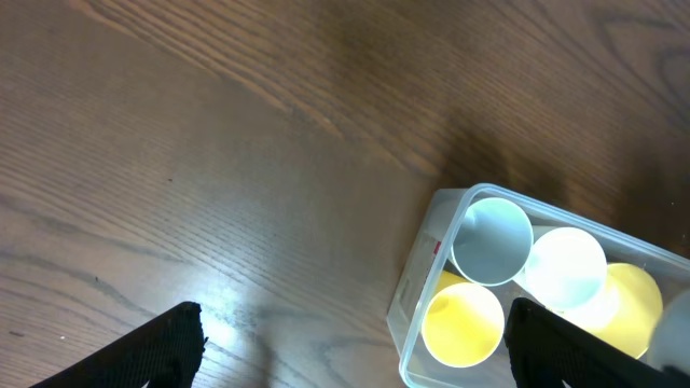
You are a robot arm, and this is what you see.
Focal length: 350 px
Looking through the gripper camera, what's the vertical distance between the gripper's aim line and the container located at 425,372? Answer in mm. Answer in JSON. Count up as positive.
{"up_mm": -209}
Is the white cup located at 492,244 less than 100 mm from the gripper's fingertips? Answer in JSON.
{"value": false}
Is the gripper going to be short of the container located at 425,372 even after moving 60 mm in the direction it points? Answer in JSON.
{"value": true}
